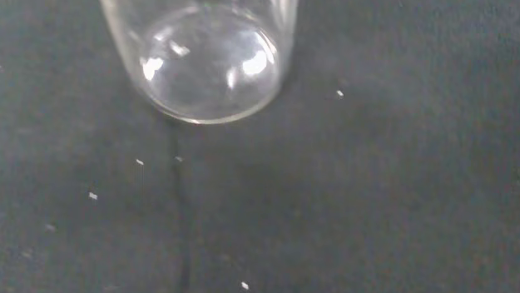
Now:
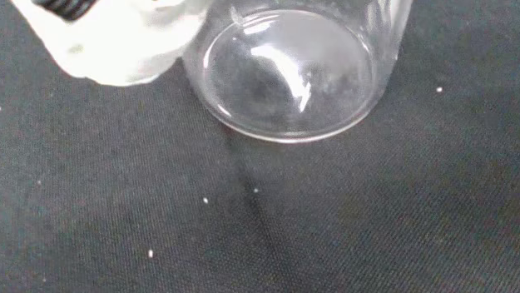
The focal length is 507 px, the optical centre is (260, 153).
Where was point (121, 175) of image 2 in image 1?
[82, 134]
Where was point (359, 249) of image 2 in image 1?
[241, 211]
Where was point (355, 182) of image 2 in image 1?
[252, 162]
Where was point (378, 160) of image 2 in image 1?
[273, 146]
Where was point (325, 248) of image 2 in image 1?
[218, 207]
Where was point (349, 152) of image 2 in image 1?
[253, 138]
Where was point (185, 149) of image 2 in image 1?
[133, 119]
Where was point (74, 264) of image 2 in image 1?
[41, 196]
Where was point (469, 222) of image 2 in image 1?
[323, 201]
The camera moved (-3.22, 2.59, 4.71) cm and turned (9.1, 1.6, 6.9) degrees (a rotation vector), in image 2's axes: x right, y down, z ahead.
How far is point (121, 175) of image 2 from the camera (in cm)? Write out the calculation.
Same point in image 1: (82, 134)
Lens distortion: small
Corrected for the turn = (82, 134) rotated by (-9.1, -1.6, -6.9) degrees = (68, 238)
Disparity in y = 238 - 175 = 63 px
Pixels from centre = 238 - 153 = 85 px
Depth = (focal length · move down - pixels from centre · move ahead) / disparity = (507 · 2.59 - 85 · 4.71) / 63 = (1313.13 - 400.35) / 63 = 912.78 / 63 = 14.5 cm
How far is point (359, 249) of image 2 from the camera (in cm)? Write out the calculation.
Same point in image 1: (241, 211)
Lens distortion: small
Corrected for the turn = (241, 211) rotated by (-9.1, -1.6, -6.9) degrees = (238, 298)
Disparity in x = 238 - 359 = -121 px
Pixels from centre = 238 - 260 = -22 px
Depth = (focal length · move right - pixels from centre · move ahead) / disparity = (507 · (-3.22) - (-22) · 4.71) / (-121) = (-1632.54 - (-103.62)) / (-121) = -1528.92 / (-121) = 12.6 cm
